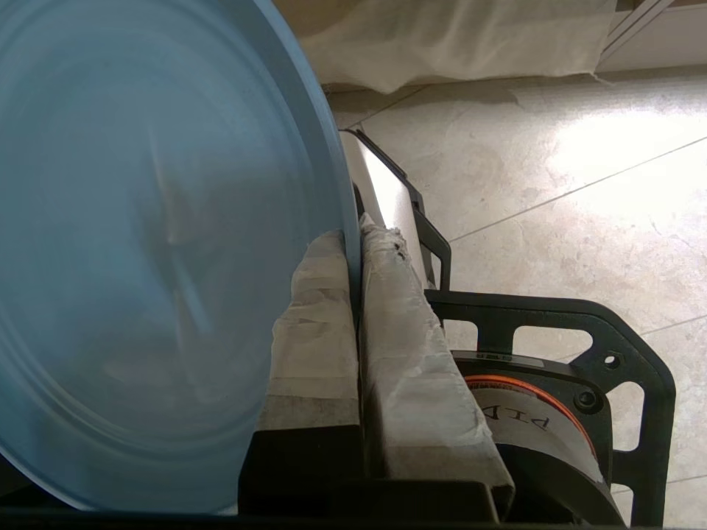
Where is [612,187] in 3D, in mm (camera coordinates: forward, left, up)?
(1056, -552, 167)

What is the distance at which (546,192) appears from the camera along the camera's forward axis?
1.094m

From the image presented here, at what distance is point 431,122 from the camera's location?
112.7 centimetres

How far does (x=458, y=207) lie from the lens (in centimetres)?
115.3

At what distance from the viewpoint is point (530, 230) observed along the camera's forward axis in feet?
3.675

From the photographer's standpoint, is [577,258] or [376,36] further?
[577,258]

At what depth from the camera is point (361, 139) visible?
0.876m

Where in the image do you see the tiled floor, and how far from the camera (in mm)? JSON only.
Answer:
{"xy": [614, 192], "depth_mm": 1058}

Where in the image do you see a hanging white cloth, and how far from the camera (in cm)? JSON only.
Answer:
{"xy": [467, 37], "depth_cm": 62.0}

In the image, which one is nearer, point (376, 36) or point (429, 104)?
point (376, 36)

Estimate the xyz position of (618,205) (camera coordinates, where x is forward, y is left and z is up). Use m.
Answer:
(1.060, -0.566, 0.129)

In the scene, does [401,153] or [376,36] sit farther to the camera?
[401,153]

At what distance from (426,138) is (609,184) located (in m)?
0.406

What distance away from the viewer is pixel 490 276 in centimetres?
116.9

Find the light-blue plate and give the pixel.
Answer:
(91, 243)

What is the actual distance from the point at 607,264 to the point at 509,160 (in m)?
0.314

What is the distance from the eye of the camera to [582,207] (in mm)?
1081

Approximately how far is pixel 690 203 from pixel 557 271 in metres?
0.285

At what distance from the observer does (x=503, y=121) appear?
1.085m

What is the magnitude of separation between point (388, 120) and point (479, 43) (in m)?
0.522
